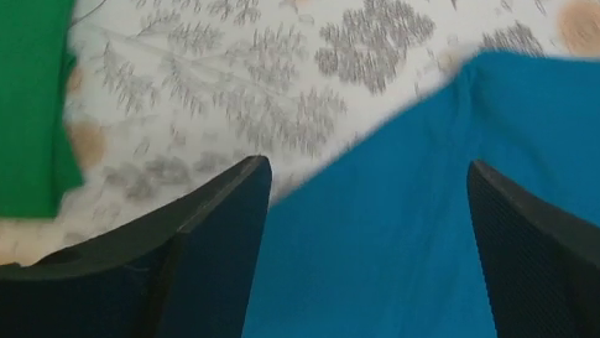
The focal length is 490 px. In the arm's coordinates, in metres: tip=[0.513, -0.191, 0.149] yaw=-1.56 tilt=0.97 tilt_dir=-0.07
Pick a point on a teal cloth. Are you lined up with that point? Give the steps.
Teal cloth: pixel (369, 311)
Spot straight below the gripper: (341, 162)
Error right in the image ~ 0.016 m
Error up in the image ~ -0.085 m
Image right, in the arm's axes = (cos(yaw), sin(yaw)) = (cos(-1.56), sin(-1.56)) = (0.011, -1.000)
Image up, in the arm's axes = (-sin(yaw), cos(yaw)) = (1.000, 0.011)
Move = error right * image right + error up * image up = 0.016 * (0.011, -1.000) + (-0.085) * (1.000, 0.011) = (-0.085, -0.017) m
New position = tip + move = (0.513, -0.191) + (-0.085, -0.017) = (0.428, -0.208) m
Distance to move = sqrt((-0.085)**2 + (-0.017)**2) = 0.087 m
Lined up (within 0.02 m)? 0.087 >= 0.02, so no
